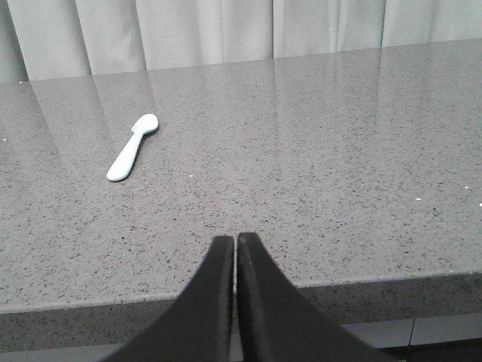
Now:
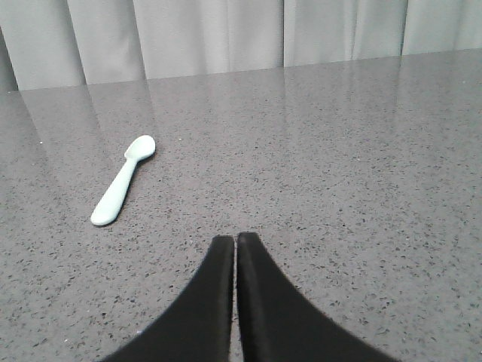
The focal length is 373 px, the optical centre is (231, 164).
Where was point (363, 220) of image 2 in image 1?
[330, 173]
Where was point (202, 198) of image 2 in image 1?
[199, 161]
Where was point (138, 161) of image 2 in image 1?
[143, 134]
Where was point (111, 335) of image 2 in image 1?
[129, 250]
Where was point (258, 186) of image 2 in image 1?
[246, 151]
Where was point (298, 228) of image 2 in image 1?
[277, 179]
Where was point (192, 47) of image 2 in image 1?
[189, 41]
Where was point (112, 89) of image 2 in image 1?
[116, 79]
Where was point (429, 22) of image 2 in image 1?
[406, 17]
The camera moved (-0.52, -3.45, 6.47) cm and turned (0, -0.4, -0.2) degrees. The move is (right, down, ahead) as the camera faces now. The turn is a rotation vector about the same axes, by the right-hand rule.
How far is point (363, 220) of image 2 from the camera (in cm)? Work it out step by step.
In image 1: (330, 173)
Lens distortion: small
Corrected for the turn = (330, 173) rotated by (0, 0.4, 0.2) degrees = (333, 173)
Shift in y = 173 - 220 = -47 px
Pixels from centre = 173 - 164 = 9 px
Depth = (focal length × move down - pixels from centre × move ahead) / shift = (373 × (-3.45) - 9 × 6.47) / (-47) = (-1286.85 - 58.23) / (-47) = -1345.08 / (-47) = 28.6 cm
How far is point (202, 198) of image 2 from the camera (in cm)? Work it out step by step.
In image 1: (199, 161)
Lens distortion: small
Corrected for the turn = (199, 161) rotated by (0, 0.4, 0.2) degrees = (202, 161)
Shift in y = 161 - 198 = -37 px
Pixels from centre = 161 - 164 = -3 px
Depth = (focal length × move down - pixels from centre × move ahead) / shift = (373 × (-3.45) - (-3) × 6.47) / (-37) = (-1286.85 - (-19.41)) / (-37) = -1267.44 / (-37) = 34.3 cm
